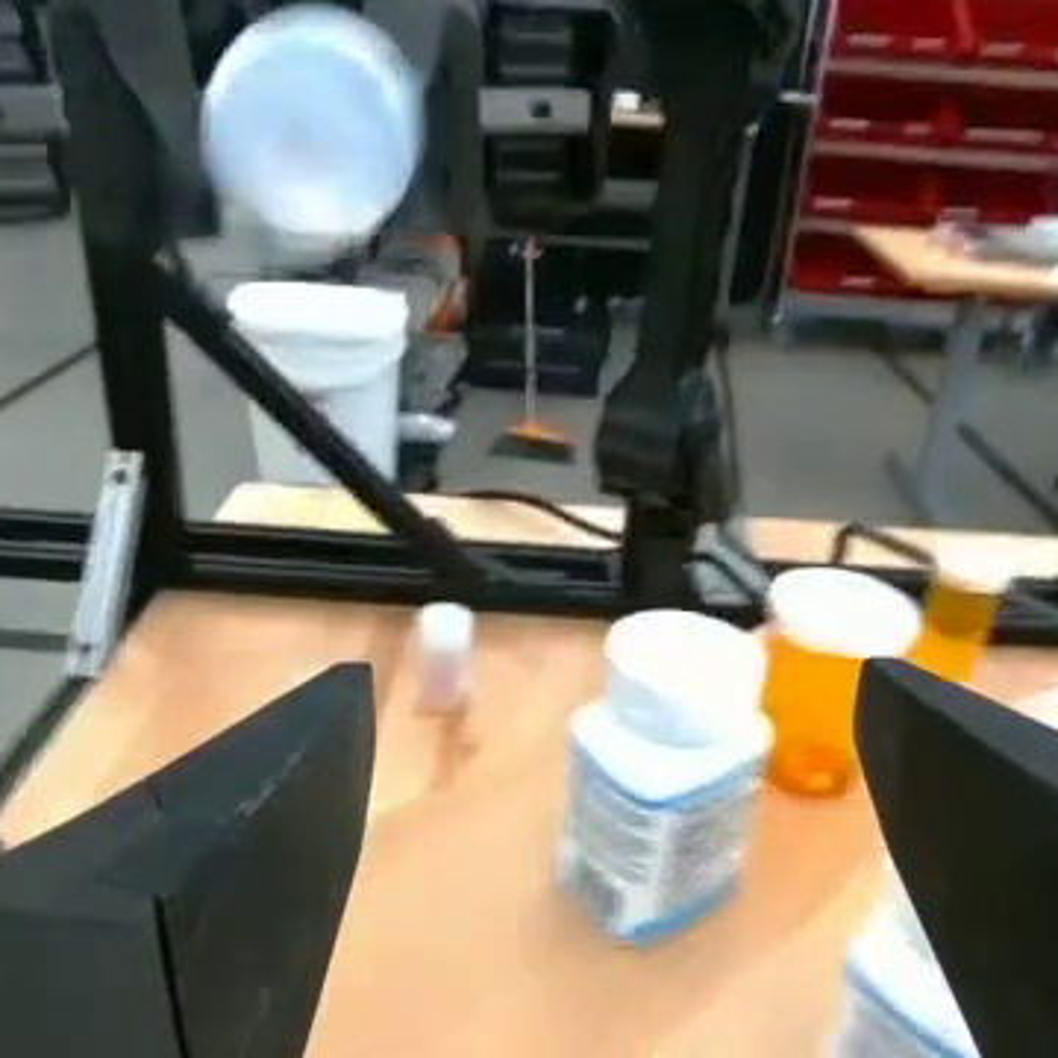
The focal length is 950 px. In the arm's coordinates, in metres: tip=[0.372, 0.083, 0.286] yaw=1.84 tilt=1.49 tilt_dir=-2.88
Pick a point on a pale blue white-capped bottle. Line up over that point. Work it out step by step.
Pale blue white-capped bottle: at (662, 771)
Where the gripper would land: below the picture
Offset right in the picture ≈ 0.027 m
Offset up in the picture ≈ 0.095 m
Picture right, in the arm's axes = (cos(yaw), sin(yaw)) = (cos(1.84), sin(1.84)) = (-0.266, 0.964)
Picture up, in the arm's axes = (-sin(yaw), cos(yaw)) = (-0.964, -0.266)
Move = offset right * picture right + offset up * picture up = 0.027 * (-0.266, 0.964) + 0.095 * (-0.964, -0.266) = (-0.099, 0.001) m
New position = tip + move = (0.372, 0.083) + (-0.099, 0.001) = (0.273, 0.084) m
Distance to move = sqrt((-0.099)^2 + 0.001^2) = 0.099 m
Lined up already (within 0.02 m)? 0.099 >= 0.02, so no
